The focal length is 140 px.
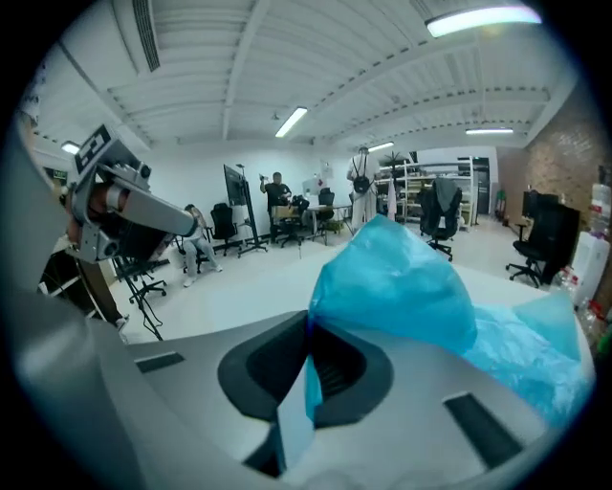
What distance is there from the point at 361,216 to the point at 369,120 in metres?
2.715

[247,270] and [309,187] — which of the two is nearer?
[247,270]

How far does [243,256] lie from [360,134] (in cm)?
459.9

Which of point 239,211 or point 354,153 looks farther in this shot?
point 354,153

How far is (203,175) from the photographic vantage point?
9.165ft

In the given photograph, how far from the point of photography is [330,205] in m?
3.506

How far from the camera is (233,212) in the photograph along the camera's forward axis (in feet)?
10.913

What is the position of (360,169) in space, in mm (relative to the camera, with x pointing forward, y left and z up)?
(2151, -884, 1214)

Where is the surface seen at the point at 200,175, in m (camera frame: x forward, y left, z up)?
(2.762, 2.541, 1.603)

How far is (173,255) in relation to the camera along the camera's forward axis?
245.9 centimetres

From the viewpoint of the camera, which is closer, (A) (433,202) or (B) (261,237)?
(A) (433,202)

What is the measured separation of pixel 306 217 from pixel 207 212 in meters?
2.443

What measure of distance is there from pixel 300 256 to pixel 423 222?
2019mm

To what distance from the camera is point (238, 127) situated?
2.565 meters

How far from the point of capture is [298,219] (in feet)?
10.099

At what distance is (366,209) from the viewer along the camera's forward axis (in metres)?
2.339

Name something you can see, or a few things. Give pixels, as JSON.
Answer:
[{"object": "blue plastic bag", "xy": [402, 288]}]

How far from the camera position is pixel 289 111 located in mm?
2333
